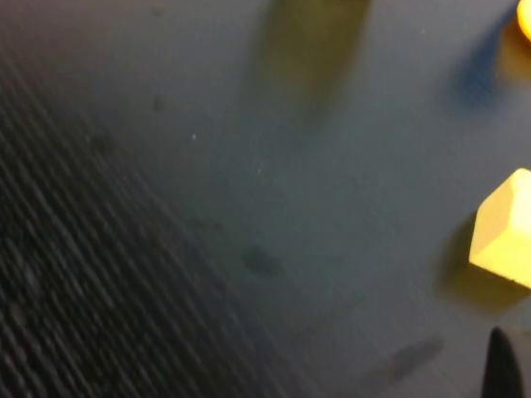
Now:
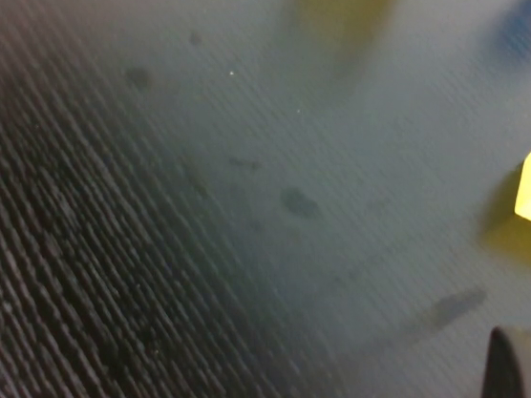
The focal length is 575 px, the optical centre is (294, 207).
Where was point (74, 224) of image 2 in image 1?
[38, 293]
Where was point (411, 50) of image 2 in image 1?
[367, 106]
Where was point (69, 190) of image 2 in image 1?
[33, 259]
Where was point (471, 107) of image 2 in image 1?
[425, 159]
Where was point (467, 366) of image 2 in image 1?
out of view
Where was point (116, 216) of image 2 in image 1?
[79, 282]
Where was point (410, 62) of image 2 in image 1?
[366, 118]
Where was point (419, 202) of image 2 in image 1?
[377, 255]
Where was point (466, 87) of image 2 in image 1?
[421, 140]
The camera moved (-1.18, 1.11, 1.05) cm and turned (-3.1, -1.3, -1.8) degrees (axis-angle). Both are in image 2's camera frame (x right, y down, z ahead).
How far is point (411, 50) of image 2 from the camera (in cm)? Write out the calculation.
In image 1: (367, 106)
Lens distortion: small
Corrected for the turn = (367, 106) rotated by (3.1, 1.3, 1.8) degrees = (385, 76)
Shift in x = 385 - 411 = -26 px
Pixels from centre = 385 - 294 = 91 px
Depth = (focal length × move right - pixels from centre × move ahead) / shift = (575 × (-1.18) - 91 × 1.05) / (-26) = (-678.5 - 95.55) / (-26) = -774.05 / (-26) = 29.8 cm
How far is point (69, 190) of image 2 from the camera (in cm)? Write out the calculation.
In image 1: (33, 259)
Lens distortion: small
Corrected for the turn = (33, 259) rotated by (3.1, 1.3, 1.8) degrees = (48, 219)
Shift in y = 219 - 190 = 29 px
Pixels from centre = 219 - 207 = 12 px
Depth = (focal length × move down - pixels from centre × move ahead) / shift = (575 × 1.11 - 12 × 1.05) / 29 = (638.25 - 12.6) / 29 = 625.65 / 29 = 21.6 cm
